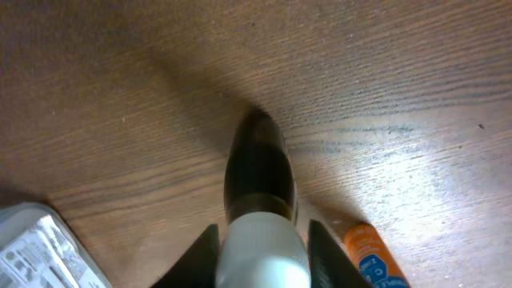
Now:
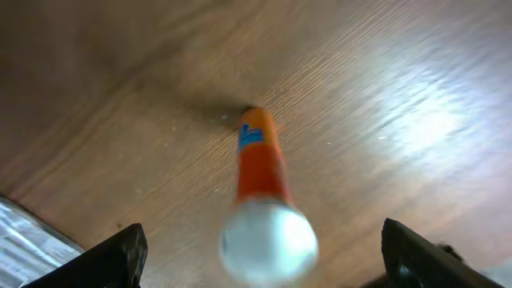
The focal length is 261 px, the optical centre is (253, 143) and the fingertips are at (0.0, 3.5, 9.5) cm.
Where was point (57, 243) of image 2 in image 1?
[91, 277]
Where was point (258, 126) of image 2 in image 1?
[396, 269]
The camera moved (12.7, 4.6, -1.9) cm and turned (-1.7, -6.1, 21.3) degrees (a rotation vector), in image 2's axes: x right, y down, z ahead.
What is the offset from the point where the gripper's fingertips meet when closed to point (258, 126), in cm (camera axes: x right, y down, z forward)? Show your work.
In image 1: (396, 269)
Lens distortion: small
Corrected for the turn = (396, 269) rotated by (1.7, 6.1, -21.3) degrees = (470, 200)
Parallax in x = 470 - 258 = 212 px
Pixels from centre = 470 - 253 = 217 px
Depth = (focal length * move right - pixels from centre * move ahead) / parallax = (261 * 12.7 - 217 * (-1.9)) / 212 = (3314.7 - (-412.3)) / 212 = 3727 / 212 = 17.6 cm
Right of the camera = (x - centre x) * depth / focal length = (258 - 253) * 17.6 / 261 = 0.3 cm
Down from the camera = (y - centre y) * depth / focal length = (126 - 143) * 17.6 / 261 = -1.1 cm
From the fingertips = (right, down, depth) - fingertips = (0.3, -1.1, 17.6) - (0.0, 3.5, 9.5) = (0.3, -4.6, 8.1) cm
Is that point where the fingertips would close? no
